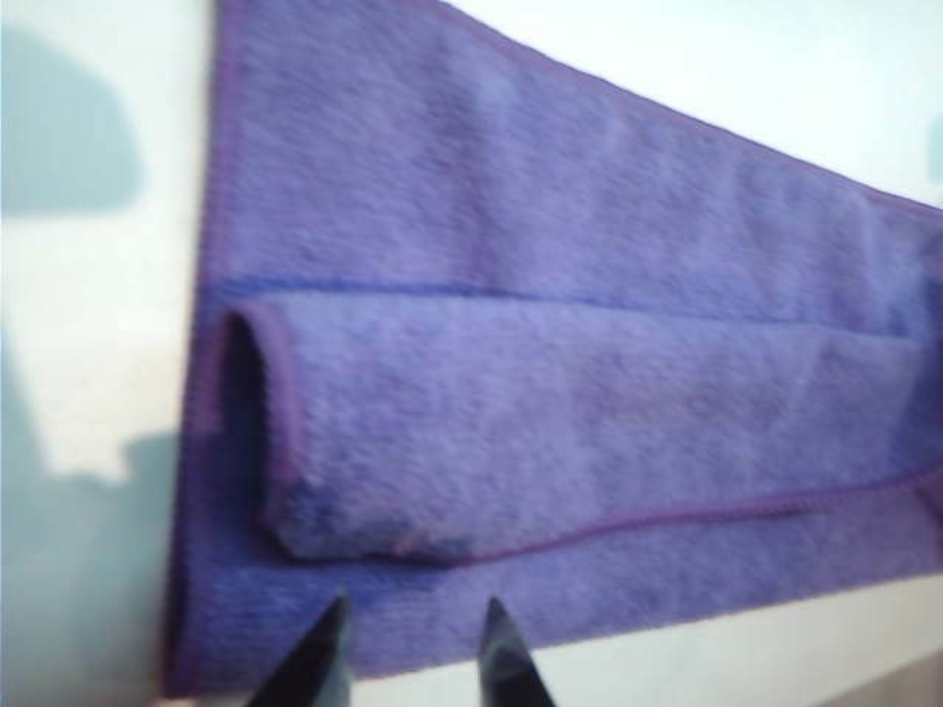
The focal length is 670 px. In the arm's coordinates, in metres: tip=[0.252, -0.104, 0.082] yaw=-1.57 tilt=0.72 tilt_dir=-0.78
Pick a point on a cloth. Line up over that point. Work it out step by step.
Cloth: pixel (545, 345)
Going straight down, the gripper lands at: (318, 540)
Gap right in the picture ≈ 0.052 m
Gap up in the picture ≈ 0.039 m
Picture right, in the arm's axes = (cos(yaw), sin(yaw)) = (cos(-1.57), sin(-1.57)) = (0.001, -1.000)
Picture up, in the arm's axes = (-sin(yaw), cos(yaw)) = (1.000, 0.001)
Move = gap right × picture right + gap up × picture up = 0.052 × (0.001, -1.000) + 0.039 × (1.000, 0.001) = (0.039, -0.052) m
Target = tip + move = (0.252, -0.104) + (0.039, -0.052) = (0.291, -0.156) m
Length of the move = √(0.039² + (-0.052)²) = 0.065 m
Lined up to begin with (within 0.02 m)? 0.065 ≥ 0.02, so no
